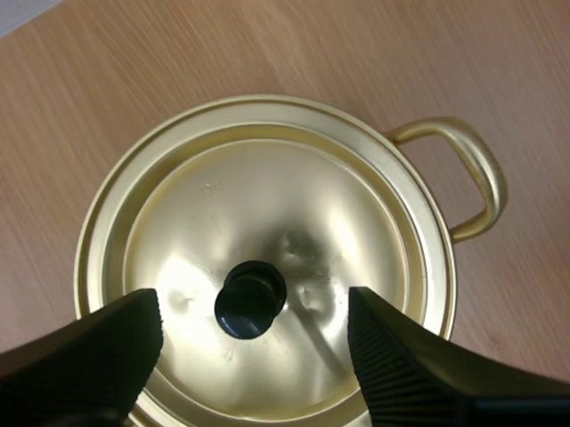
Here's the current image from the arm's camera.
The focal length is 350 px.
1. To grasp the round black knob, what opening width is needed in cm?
About 2.3 cm across.
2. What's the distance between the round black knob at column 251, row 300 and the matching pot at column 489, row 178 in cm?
Around 9.8 cm.
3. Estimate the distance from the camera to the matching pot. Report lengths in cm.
12.7 cm, roughly.
